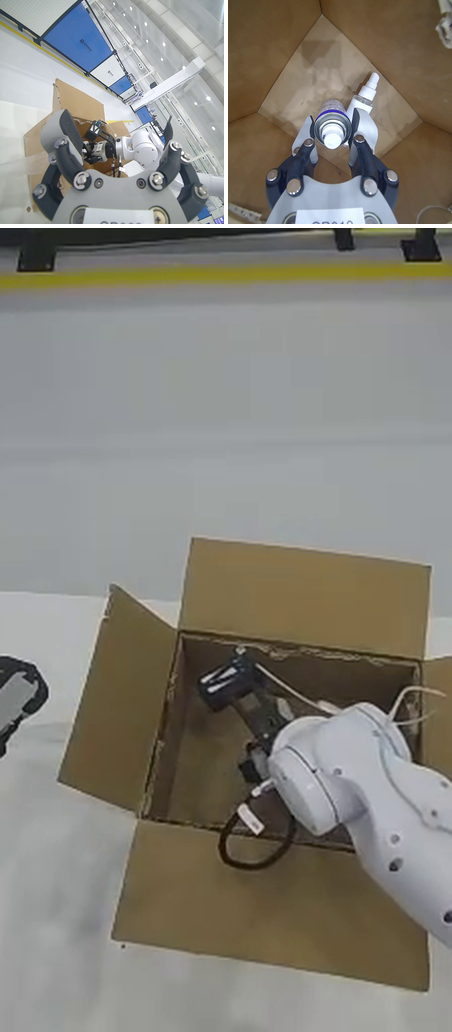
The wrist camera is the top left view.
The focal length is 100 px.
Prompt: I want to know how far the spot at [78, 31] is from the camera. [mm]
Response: 1996 mm

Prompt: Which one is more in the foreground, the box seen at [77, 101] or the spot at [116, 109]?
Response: the box seen at [77, 101]

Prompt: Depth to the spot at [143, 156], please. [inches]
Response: 11.7 in

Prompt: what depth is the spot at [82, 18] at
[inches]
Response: 71.9 in

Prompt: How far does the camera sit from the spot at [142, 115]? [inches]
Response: 250.1 in

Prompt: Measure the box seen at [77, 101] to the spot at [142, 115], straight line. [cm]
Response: 629.3 cm

